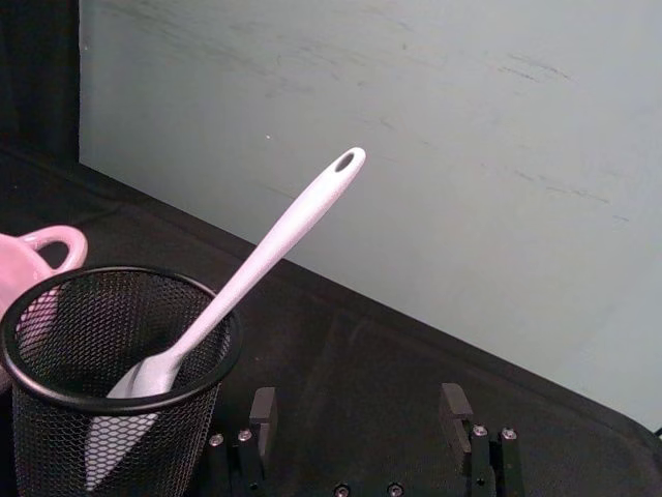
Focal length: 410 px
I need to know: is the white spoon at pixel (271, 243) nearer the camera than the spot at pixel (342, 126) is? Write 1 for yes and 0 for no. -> 1
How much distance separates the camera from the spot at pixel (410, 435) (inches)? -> 11.8 in
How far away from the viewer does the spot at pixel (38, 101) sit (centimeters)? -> 77.1 cm
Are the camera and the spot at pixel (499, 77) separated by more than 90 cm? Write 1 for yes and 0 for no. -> 0
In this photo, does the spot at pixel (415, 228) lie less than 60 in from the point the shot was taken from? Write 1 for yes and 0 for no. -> 1
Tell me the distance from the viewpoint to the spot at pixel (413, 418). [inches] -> 12.3 in
